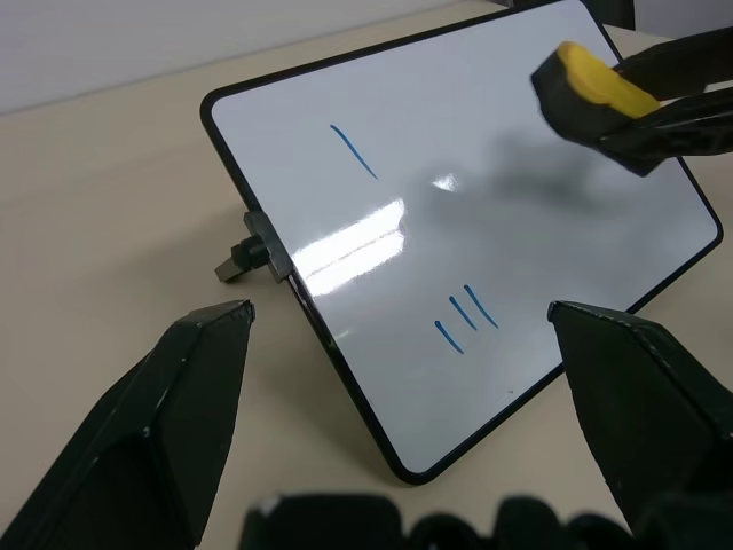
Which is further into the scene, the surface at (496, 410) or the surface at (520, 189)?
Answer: the surface at (520, 189)
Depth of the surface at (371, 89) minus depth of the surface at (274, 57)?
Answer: -335 mm
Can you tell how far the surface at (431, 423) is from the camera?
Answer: 202 mm
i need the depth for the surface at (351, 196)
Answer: 216 mm
